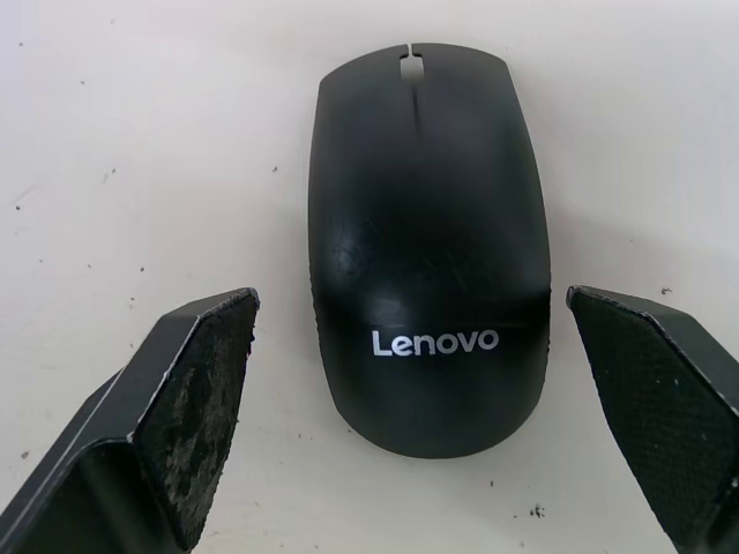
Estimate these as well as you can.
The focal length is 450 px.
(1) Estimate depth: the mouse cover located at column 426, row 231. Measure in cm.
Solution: I'd say 9.6 cm.
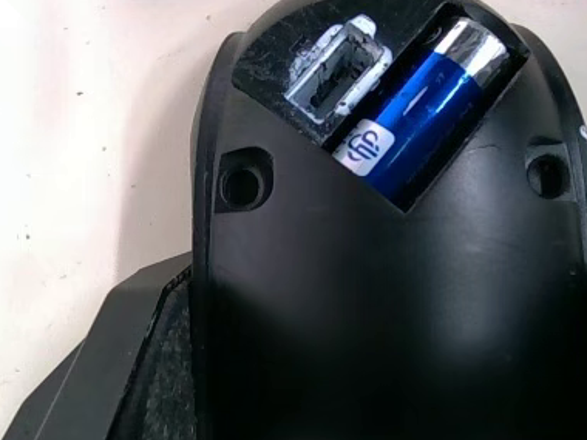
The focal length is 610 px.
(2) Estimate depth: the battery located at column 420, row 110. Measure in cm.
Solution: I'd say 7.9 cm.
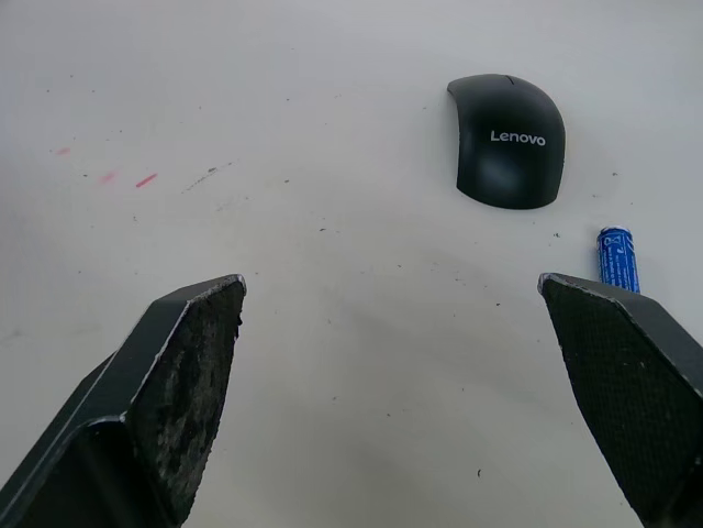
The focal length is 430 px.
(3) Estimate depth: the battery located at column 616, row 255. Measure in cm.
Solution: I'd say 17.8 cm.
